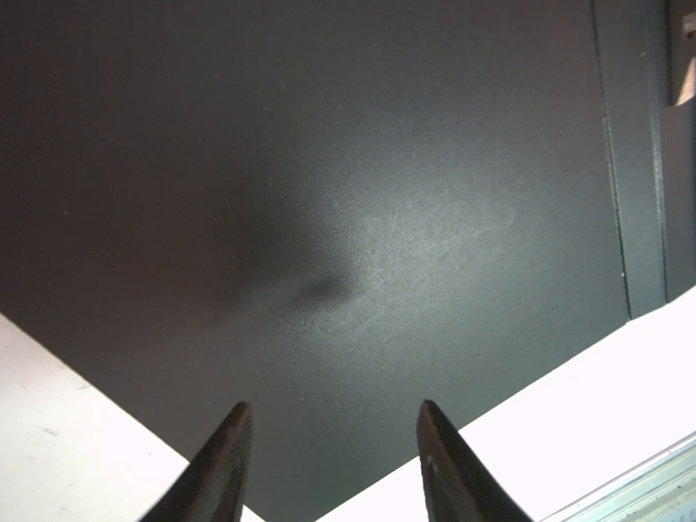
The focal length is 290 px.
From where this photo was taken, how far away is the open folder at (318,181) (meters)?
0.107
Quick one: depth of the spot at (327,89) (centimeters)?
9.8
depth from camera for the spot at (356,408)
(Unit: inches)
6.0
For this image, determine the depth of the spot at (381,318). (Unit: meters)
0.136
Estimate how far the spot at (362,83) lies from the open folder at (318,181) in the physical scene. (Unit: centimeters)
3.4
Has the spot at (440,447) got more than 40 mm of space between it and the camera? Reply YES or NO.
YES
